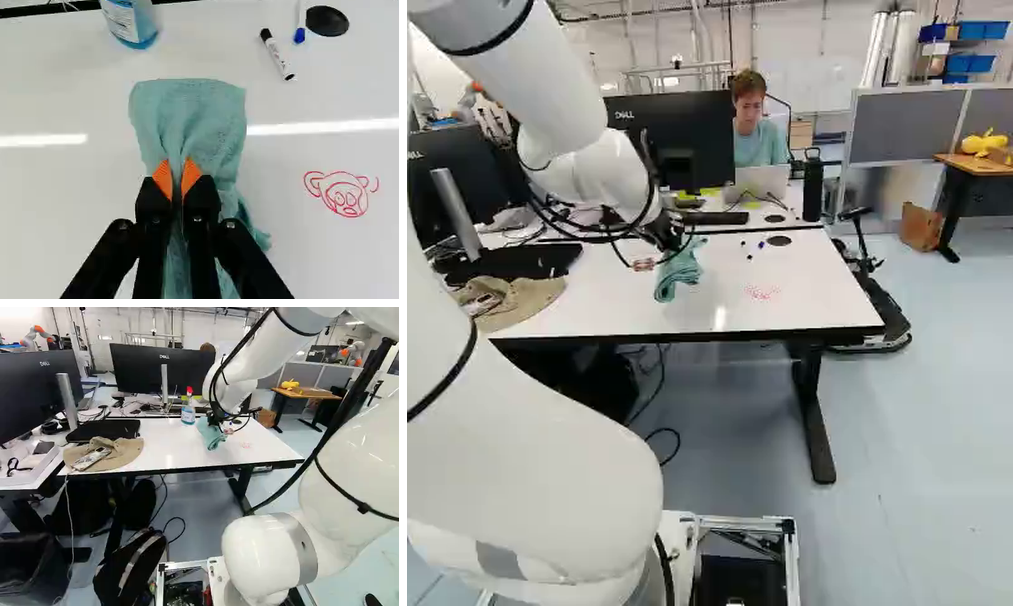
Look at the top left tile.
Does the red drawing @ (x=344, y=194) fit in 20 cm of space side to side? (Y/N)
Y
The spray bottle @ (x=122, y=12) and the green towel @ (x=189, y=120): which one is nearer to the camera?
The green towel
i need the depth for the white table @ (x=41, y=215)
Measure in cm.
31.4 cm
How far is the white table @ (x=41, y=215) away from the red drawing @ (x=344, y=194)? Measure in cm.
44.0 cm
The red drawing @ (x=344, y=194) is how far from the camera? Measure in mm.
306 mm
